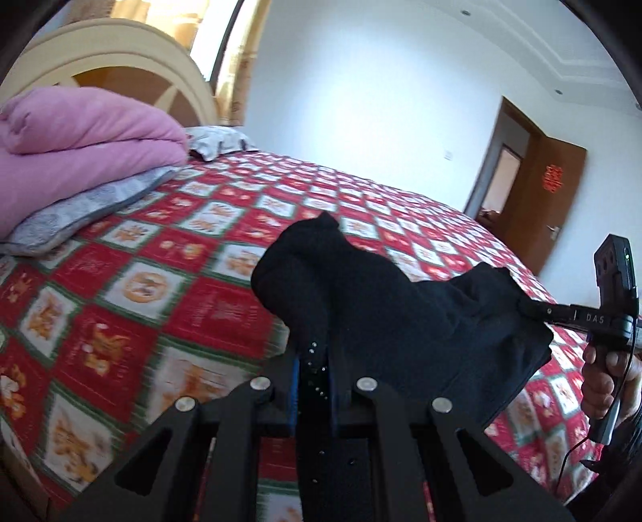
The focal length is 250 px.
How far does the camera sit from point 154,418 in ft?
0.421

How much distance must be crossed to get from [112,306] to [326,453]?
23.0 centimetres

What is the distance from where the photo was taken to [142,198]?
15.95 inches

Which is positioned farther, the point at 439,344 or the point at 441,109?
the point at 441,109

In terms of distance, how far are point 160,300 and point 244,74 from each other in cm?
174.7

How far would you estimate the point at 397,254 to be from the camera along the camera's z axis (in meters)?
0.494

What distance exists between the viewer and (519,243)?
214.5cm

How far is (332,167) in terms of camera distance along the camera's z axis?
84.76 inches

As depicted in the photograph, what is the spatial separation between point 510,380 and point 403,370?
0.382 feet

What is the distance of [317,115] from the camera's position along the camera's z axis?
1884 millimetres

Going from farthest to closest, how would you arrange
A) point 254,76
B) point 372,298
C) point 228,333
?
1. point 254,76
2. point 228,333
3. point 372,298

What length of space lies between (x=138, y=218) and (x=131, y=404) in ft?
1.045

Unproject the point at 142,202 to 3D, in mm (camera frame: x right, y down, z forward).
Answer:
(-341, -143, 389)

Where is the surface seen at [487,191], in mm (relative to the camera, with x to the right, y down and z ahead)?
(3255, -1544, 3565)

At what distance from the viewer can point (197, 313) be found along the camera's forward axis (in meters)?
0.217

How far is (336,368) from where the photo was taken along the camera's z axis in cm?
8.7

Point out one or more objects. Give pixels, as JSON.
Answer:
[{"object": "folded pink duvet", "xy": [80, 137]}, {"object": "grey patterned pillow", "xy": [80, 213]}]

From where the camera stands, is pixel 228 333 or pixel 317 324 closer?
pixel 317 324
